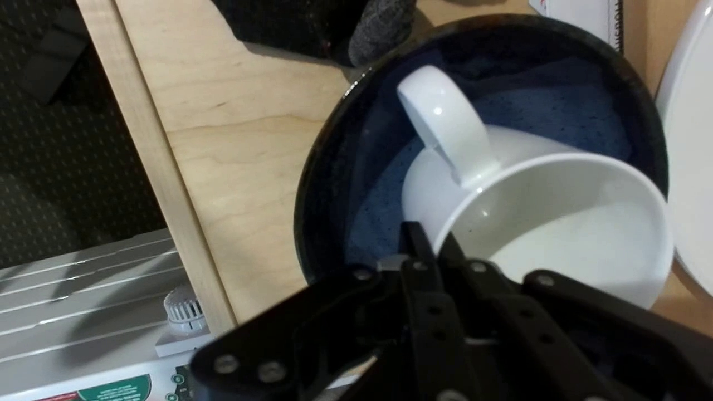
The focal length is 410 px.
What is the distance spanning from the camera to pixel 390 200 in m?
0.245

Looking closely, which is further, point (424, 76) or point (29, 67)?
point (29, 67)

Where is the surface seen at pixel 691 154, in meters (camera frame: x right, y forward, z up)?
(0.182, 0.222, 0.026)

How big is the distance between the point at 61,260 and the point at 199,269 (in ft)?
2.368

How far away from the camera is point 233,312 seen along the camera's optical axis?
0.945ft

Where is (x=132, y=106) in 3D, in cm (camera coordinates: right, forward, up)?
(-13.1, 24.1, 5.7)

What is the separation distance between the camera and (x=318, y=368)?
103 mm

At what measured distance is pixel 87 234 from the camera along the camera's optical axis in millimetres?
1027

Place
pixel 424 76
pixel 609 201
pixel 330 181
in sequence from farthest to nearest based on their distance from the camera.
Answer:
pixel 330 181 → pixel 609 201 → pixel 424 76

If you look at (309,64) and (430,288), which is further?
(309,64)

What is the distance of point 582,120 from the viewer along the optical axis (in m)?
0.222

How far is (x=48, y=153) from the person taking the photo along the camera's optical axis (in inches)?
37.28

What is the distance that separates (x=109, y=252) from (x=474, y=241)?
781mm

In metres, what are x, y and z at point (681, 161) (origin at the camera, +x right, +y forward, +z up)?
(0.177, 0.223, 0.023)

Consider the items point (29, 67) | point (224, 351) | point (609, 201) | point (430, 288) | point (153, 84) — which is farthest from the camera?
point (29, 67)

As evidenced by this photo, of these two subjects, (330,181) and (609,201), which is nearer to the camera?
(609,201)

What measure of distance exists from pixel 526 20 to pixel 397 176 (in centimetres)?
10.3

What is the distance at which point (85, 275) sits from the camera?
0.699m

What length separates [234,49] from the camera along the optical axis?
0.772 feet

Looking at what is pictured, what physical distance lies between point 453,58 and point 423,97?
64 mm

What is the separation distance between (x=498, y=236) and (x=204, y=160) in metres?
0.180

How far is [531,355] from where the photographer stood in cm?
8.4

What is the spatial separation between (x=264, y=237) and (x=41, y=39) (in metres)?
0.911
